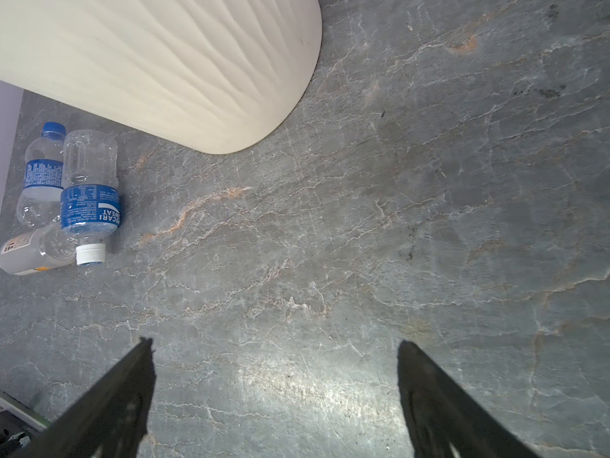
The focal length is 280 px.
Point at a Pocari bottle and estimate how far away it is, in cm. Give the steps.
Location: (90, 198)
Edges: (87, 129), (92, 264)
Size in the image = √((92 - 87)² + (264 - 129)²) = 135 px
Real size ≈ 16.2 cm
Distance = focal length · real size / size in the image = 280 · 16.2 / 135 = 33.6 cm
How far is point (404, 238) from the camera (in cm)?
22.5
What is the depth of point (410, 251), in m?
0.222
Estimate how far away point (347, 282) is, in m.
0.239
